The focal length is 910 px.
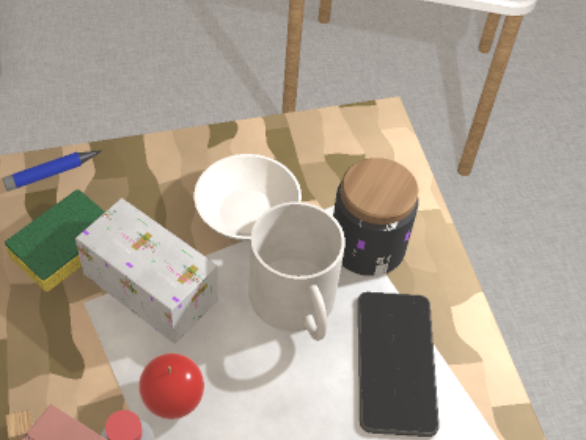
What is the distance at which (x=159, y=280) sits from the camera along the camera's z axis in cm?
87.8

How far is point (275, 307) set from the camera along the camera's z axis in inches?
35.46

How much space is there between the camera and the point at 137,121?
77.53 inches

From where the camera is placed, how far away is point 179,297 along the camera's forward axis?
2.848ft

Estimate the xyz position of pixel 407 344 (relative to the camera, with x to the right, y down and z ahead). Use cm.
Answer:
(11.4, 12.5, 92.2)

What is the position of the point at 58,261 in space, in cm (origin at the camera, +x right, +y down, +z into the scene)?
(-24.4, 4.4, 93.2)

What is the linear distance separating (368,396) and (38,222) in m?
0.391

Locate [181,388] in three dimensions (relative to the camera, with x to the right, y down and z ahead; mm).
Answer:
(-102, 155, 829)

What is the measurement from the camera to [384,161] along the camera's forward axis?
93.2cm

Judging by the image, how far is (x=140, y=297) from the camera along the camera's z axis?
2.924 feet

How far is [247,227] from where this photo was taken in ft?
3.285

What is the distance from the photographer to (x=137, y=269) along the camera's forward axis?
34.81 inches

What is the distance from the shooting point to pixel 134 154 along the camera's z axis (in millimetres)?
1060
